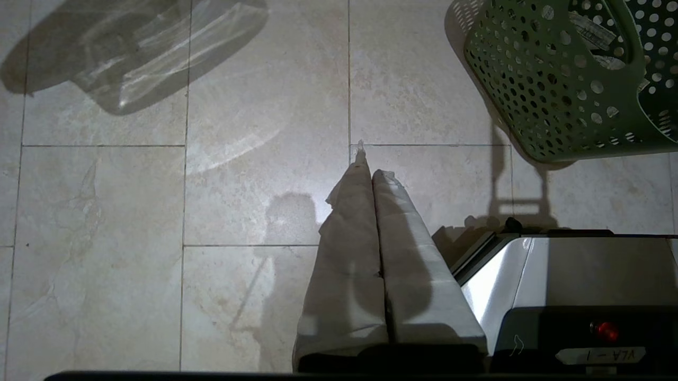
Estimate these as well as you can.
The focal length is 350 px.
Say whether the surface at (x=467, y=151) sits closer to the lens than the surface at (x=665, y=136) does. no
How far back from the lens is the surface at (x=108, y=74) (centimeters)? 70.4
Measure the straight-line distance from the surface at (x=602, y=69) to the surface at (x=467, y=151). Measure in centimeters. 30.0
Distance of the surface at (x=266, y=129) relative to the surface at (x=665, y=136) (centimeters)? 61.4
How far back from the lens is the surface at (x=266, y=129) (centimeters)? 69.7
